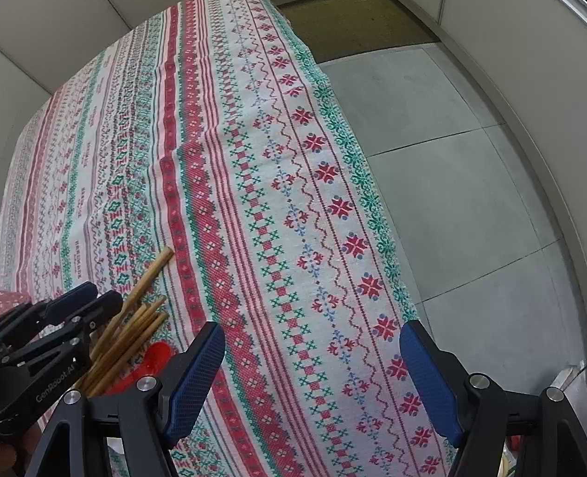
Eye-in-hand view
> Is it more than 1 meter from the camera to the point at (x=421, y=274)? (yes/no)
No
